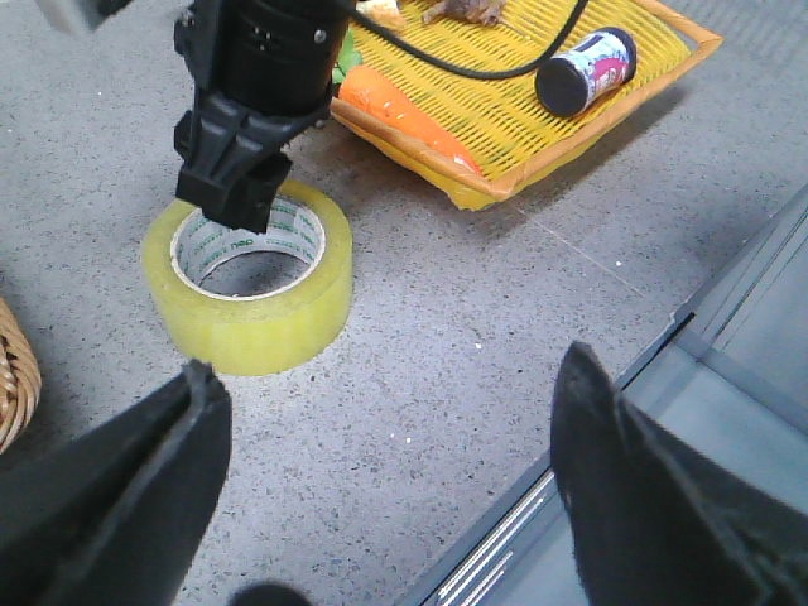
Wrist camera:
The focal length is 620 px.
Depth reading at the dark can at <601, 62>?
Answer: 18.6 inches
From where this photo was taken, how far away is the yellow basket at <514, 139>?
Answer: 18.7 inches
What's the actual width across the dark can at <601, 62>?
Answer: 1.6 inches
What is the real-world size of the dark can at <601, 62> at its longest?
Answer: 3.4 inches
